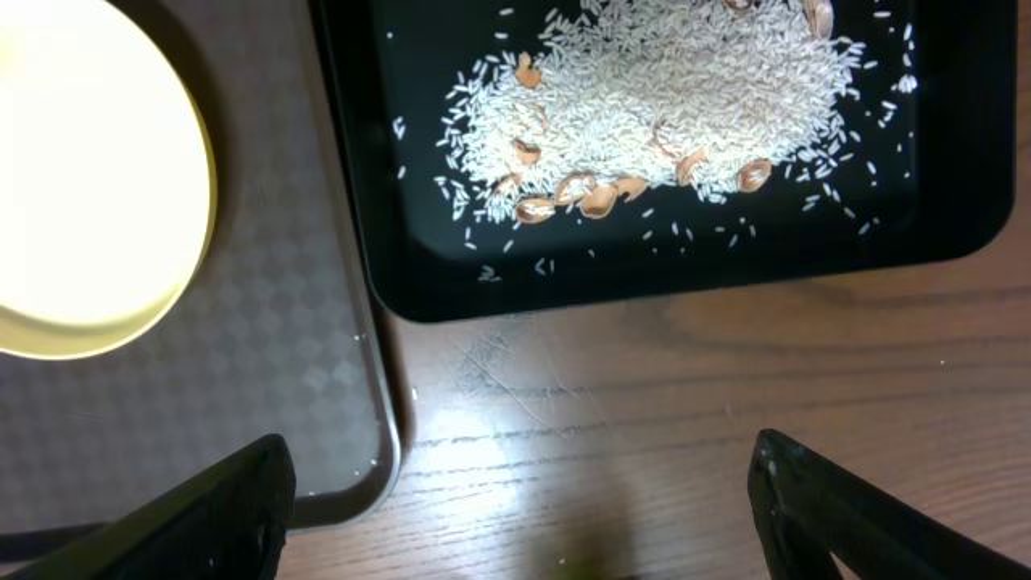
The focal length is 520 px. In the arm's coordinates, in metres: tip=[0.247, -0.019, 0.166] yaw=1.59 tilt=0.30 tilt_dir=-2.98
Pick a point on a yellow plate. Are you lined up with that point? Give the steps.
Yellow plate: pixel (105, 152)
Going straight down, the gripper lands at: (526, 319)
Gap right in the picture ≈ -0.220 m
Gap up in the picture ≈ 0.081 m
Picture right, in the arm's axes = (cos(yaw), sin(yaw)) = (cos(1.59), sin(1.59)) = (-0.019, 1.000)
Picture up, in the arm's axes = (-sin(yaw), cos(yaw)) = (-1.000, -0.019)
Move = gap right * picture right + gap up * picture up = -0.220 * (-0.019, 1.000) + 0.081 * (-1.000, -0.019) = (-0.077, -0.222) m
New position = tip + move = (0.247, -0.019) + (-0.077, -0.222) = (0.170, -0.241) m
Length of the move = sqrt((-0.077)^2 + (-0.222)^2) = 0.235 m
Lined up (within 0.02 m)? 0.235 >= 0.02, so no
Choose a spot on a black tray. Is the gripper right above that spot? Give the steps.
Black tray: pixel (939, 210)
Going straight down, the gripper lands at: (526, 319)
Gap right in the picture ≈ 0.197 m
Gap up in the picture ≈ 0.053 m
Picture right, in the arm's axes = (cos(yaw), sin(yaw)) = (cos(1.59), sin(1.59)) = (-0.019, 1.000)
Picture up, in the arm's axes = (-sin(yaw), cos(yaw)) = (-1.000, -0.019)
Move = gap right * picture right + gap up * picture up = 0.197 * (-0.019, 1.000) + 0.053 * (-1.000, -0.019) = (-0.057, 0.196) m
New position = tip + move = (0.247, -0.019) + (-0.057, 0.196) = (0.190, 0.177) m
Length of the move = sqrt((-0.057)^2 + 0.196^2) = 0.204 m
Lined up (within 0.02 m)? 0.204 >= 0.02, so no
